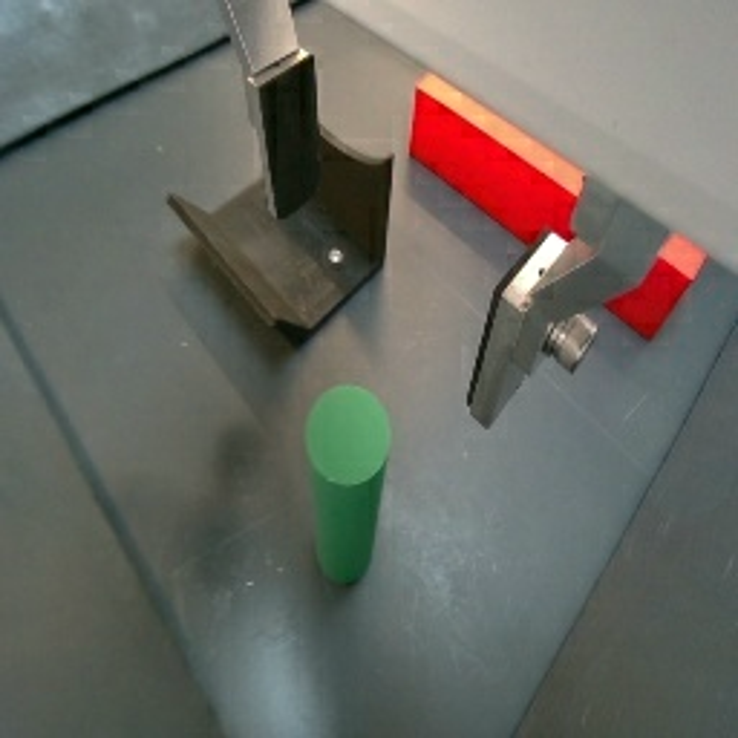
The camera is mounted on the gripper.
Q: Depth reading at point [119, 232], in millimeters? A rough figure will do. Just the number.
A: 353
Q: Distance from camera to point [252, 272] minus distance to point [240, 644]: what is it, in millimeters? A rough figure will do. Just the number.
A: 88
Q: Could you check which is nearer to the camera, point [70, 701] or point [269, 433]?
A: point [70, 701]
Q: Estimate the distance that separates point [70, 701] and point [269, 433]. Measure in millimeters. A rough figure will do. Just the number.
A: 138
Q: Tell me: point [402, 436] or point [681, 315], which is nearer the camera?
A: point [402, 436]
Q: Between point [119, 232] and point [681, 315], how far is it, in millimeters? A rough figure will do. Just the number.
A: 436
Q: Find the real distance, not the image one, between point [402, 436] and point [252, 272]. Measure in millimeters. A rough figure will do. Just the number.
A: 137
